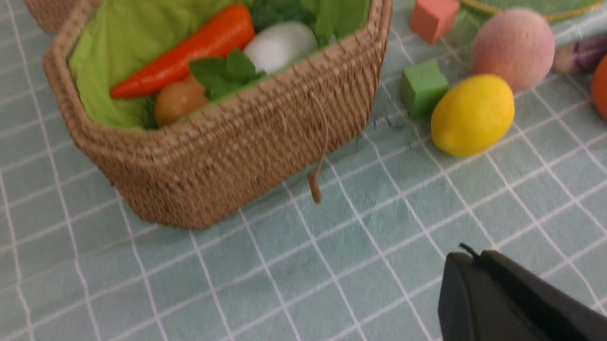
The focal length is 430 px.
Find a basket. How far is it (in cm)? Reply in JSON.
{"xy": [188, 171], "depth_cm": 31.1}
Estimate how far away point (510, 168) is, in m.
0.427
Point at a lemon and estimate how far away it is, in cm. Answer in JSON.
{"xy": [473, 115], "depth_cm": 37.6}
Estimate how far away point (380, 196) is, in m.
0.412
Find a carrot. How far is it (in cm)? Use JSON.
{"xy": [226, 32], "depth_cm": 38.9}
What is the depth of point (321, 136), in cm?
37.1
